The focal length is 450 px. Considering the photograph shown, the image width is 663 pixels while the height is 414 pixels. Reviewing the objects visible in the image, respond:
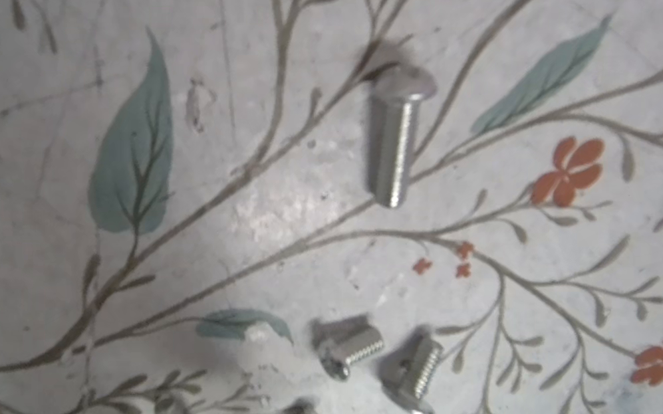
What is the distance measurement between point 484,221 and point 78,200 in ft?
0.271

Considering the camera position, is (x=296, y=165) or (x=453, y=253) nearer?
(x=296, y=165)

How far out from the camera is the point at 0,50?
57 mm

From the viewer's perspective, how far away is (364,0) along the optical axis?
0.259 feet

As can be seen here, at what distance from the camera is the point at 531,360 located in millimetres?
131

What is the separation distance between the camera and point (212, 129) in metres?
0.076

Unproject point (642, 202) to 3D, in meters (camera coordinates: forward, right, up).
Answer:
(0.122, 0.066, 0.001)

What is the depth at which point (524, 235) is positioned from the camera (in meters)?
0.113

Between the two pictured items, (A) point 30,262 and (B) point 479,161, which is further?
(B) point 479,161

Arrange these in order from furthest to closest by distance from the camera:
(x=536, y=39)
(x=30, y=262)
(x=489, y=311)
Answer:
1. (x=489, y=311)
2. (x=536, y=39)
3. (x=30, y=262)

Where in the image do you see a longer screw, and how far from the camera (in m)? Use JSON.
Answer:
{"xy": [394, 132], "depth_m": 0.090}

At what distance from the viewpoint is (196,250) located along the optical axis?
82 mm

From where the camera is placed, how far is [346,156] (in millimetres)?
88

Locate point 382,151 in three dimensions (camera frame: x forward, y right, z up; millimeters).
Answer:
(90, 8, 10)

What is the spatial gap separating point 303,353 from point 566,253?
0.064m

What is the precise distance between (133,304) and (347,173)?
4.8 centimetres

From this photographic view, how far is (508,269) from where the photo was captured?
0.378ft

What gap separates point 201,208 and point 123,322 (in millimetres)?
27
